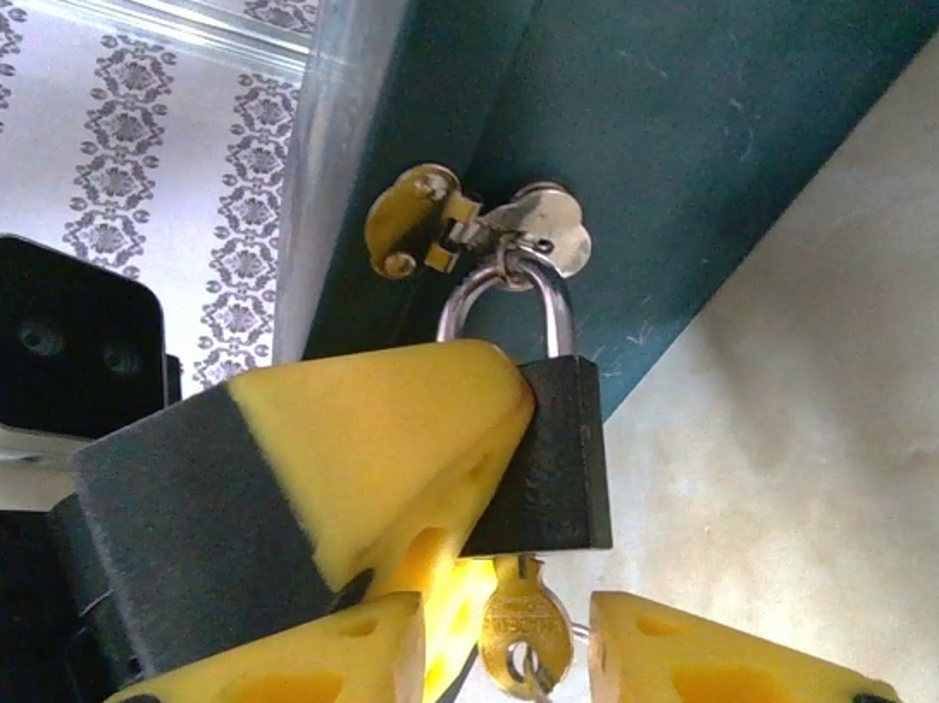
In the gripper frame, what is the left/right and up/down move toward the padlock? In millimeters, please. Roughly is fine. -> right by 6 and up by 13
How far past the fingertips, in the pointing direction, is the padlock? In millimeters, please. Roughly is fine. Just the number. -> 10
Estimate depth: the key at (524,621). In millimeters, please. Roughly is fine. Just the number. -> 96
